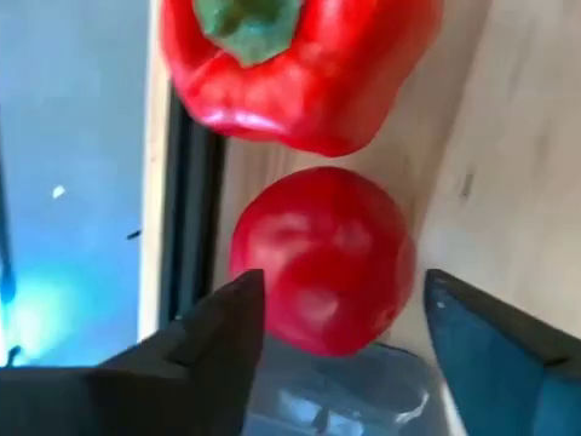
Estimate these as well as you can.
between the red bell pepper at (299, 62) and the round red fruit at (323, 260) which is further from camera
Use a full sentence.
Between the red bell pepper at (299, 62) and the round red fruit at (323, 260), the one lying at greater depth is the round red fruit.

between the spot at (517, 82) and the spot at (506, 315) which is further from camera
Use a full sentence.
Between the spot at (517, 82) and the spot at (506, 315), the one lying at greater depth is the spot at (517, 82).

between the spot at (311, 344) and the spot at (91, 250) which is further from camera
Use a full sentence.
Between the spot at (311, 344) and the spot at (91, 250), the one lying at greater depth is the spot at (91, 250).

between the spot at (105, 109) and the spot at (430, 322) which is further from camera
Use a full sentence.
Between the spot at (105, 109) and the spot at (430, 322), the one lying at greater depth is the spot at (105, 109).

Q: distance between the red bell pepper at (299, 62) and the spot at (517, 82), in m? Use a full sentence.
Going straight from the red bell pepper at (299, 62) to the spot at (517, 82) covers 0.091 meters.

